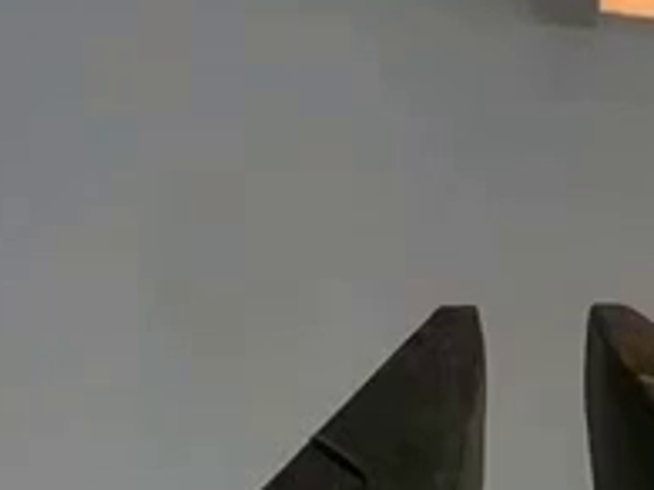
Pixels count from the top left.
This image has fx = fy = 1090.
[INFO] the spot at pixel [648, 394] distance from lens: 8 centimeters.
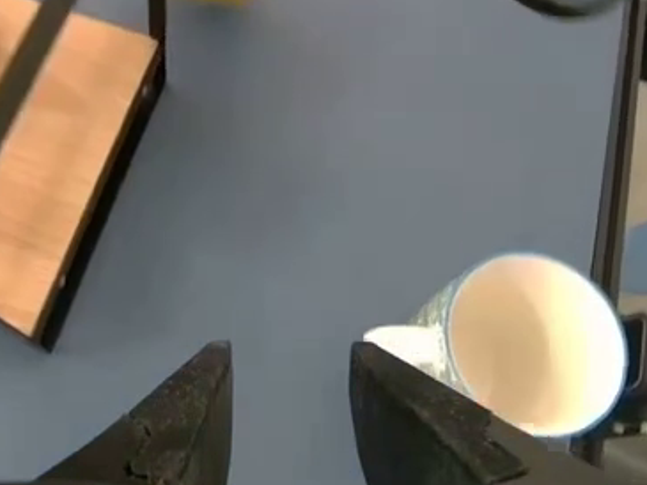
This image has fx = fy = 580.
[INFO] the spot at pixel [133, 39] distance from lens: 35 centimeters.
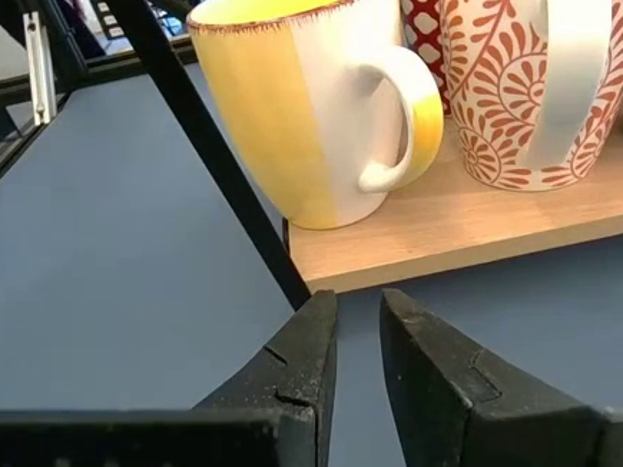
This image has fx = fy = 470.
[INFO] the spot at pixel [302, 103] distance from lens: 18 centimeters.
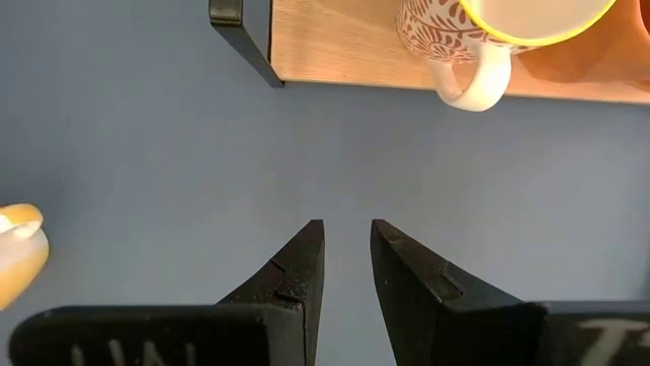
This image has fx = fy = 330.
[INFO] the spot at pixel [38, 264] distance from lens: 27 centimeters.
